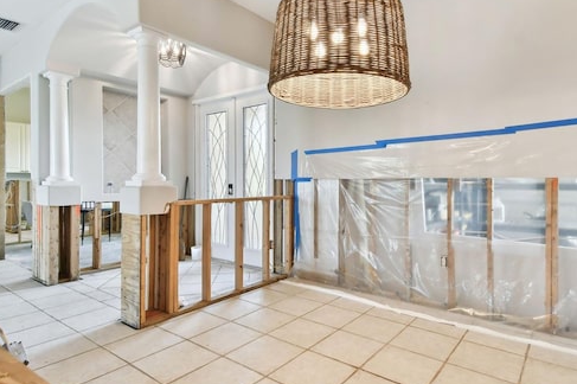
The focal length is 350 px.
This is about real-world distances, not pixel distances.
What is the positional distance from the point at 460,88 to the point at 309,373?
2.55 metres

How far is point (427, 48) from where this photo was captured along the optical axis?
3091 millimetres

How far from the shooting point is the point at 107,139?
16.7 feet

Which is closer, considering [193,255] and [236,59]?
[236,59]

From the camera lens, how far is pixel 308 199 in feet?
13.2

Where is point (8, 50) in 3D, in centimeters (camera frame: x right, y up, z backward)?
(-372, 191, -488)

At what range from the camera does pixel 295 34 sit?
4.97ft

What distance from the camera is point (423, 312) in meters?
3.02

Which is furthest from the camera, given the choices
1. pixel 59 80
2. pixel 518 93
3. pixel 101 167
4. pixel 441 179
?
pixel 101 167

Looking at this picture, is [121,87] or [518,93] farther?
[121,87]

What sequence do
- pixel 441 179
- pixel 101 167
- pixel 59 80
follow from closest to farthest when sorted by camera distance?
pixel 441 179 < pixel 59 80 < pixel 101 167

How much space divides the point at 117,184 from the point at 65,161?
1027mm

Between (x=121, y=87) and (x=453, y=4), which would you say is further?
(x=121, y=87)

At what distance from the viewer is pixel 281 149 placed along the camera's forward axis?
4288mm

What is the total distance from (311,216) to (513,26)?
264 centimetres

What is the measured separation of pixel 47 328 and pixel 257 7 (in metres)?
3.43

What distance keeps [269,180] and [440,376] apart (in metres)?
2.98

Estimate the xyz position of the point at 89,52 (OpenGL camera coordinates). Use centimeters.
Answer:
(-231, 164, -420)

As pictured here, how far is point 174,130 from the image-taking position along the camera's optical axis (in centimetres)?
552

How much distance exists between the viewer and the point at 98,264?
4.76m

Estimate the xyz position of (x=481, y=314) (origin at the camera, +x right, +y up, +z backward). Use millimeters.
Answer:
(1636, -1034, -2844)

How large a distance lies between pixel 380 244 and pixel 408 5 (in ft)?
7.76

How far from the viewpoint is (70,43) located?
3.92 meters
